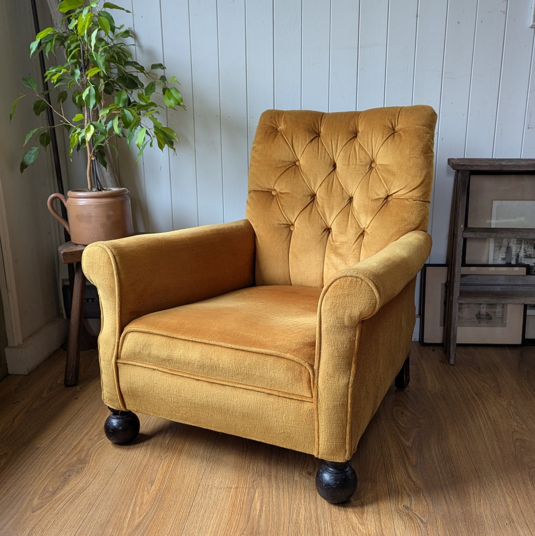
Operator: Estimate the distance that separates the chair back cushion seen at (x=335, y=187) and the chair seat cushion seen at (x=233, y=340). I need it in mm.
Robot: 694 millimeters
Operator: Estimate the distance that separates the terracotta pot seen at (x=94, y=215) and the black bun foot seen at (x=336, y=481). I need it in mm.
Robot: 1073 millimeters
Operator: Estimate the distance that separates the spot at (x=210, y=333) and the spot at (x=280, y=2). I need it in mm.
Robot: 1257 millimeters
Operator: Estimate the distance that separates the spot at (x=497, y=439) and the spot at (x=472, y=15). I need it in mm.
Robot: 1327 millimeters
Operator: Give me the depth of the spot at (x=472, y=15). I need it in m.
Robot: 2.485 meters
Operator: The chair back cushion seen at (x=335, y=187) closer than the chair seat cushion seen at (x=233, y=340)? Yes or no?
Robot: no
